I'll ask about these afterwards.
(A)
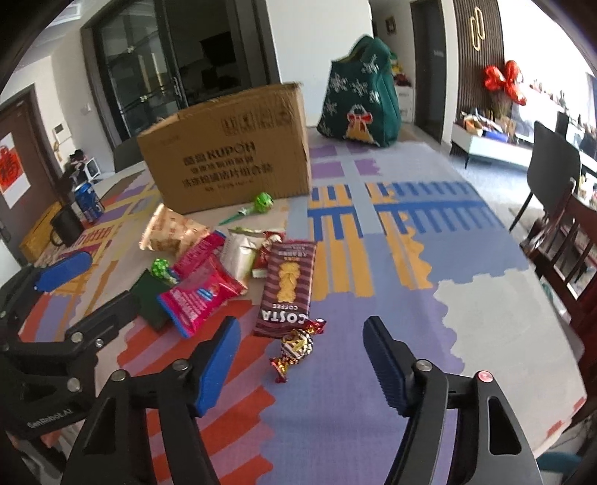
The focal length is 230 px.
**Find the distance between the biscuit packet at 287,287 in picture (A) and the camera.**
7.7 inches

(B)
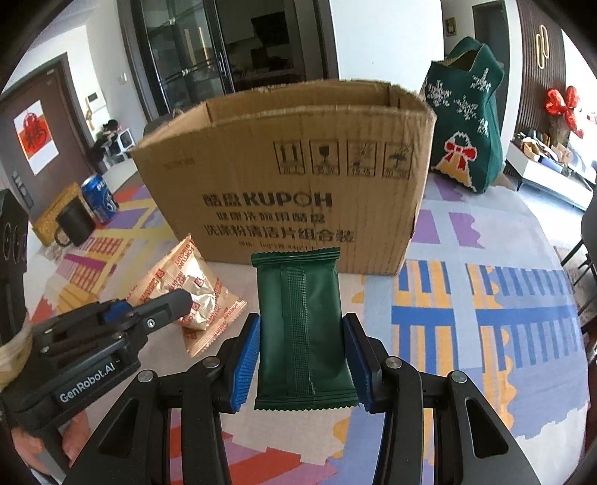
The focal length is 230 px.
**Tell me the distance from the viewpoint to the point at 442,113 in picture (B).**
8.9 inches

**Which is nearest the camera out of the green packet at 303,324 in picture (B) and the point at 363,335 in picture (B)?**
the point at 363,335 in picture (B)

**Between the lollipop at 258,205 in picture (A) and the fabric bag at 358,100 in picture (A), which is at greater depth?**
the fabric bag

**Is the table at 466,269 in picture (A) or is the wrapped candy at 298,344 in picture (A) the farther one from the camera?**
the table

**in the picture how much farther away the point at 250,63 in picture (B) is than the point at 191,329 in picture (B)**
92.5 inches

